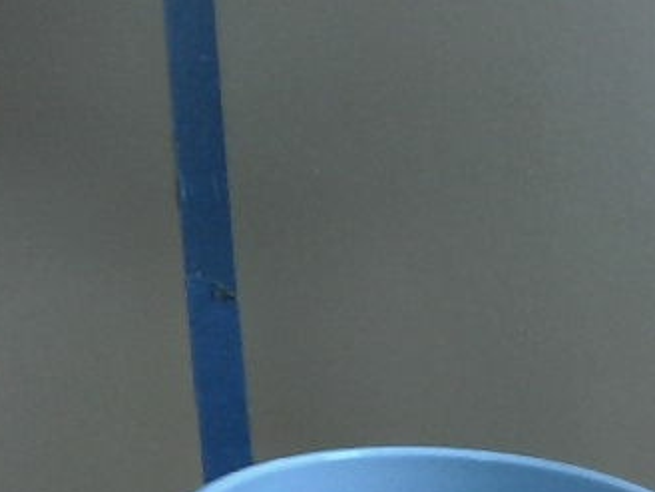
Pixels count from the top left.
the spot at column 654, row 162 camera range - 19.6 cm
line length the spot at column 100, row 453 to the spot at column 482, row 14 - 11.8 cm
distance from the spot at column 606, row 132 to the spot at column 365, row 222 - 5.5 cm
the spot at column 606, row 132 z distance from camera - 19.6 cm
distance the spot at column 654, row 162 to the spot at column 387, row 377 - 7.3 cm
camera range to the spot at column 345, row 439 - 18.4 cm
